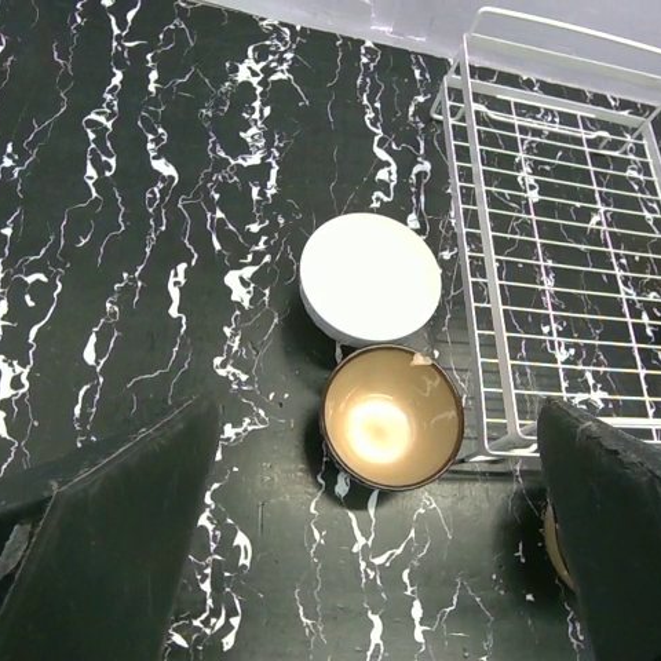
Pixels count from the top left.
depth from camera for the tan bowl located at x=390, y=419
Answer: I'd estimate 44.9 cm.
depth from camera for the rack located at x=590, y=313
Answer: I'd estimate 56.5 cm.
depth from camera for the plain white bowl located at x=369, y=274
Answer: I'd estimate 44.1 cm.
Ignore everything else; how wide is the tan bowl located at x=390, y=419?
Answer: About 10.9 cm, judging by the image.
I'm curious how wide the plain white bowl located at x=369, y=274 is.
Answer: 11.6 cm or so.
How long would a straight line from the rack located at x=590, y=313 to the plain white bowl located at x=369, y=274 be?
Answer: Around 26.1 cm.
